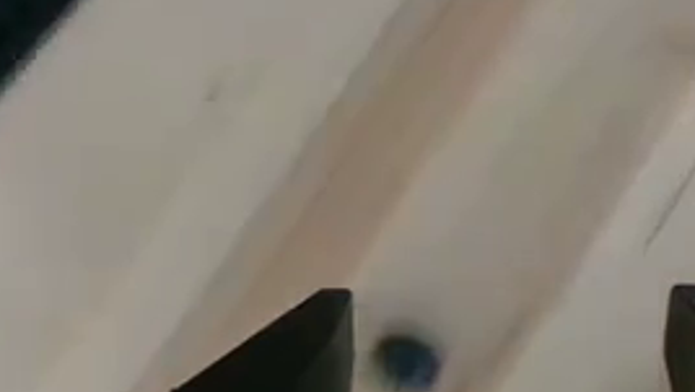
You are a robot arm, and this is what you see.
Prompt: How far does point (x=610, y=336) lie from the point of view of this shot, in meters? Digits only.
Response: 0.192

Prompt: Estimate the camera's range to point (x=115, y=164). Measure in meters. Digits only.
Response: 0.210

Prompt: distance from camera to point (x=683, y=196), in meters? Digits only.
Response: 0.199

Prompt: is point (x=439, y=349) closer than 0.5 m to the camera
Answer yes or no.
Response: yes

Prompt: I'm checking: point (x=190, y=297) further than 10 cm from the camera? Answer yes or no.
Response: yes

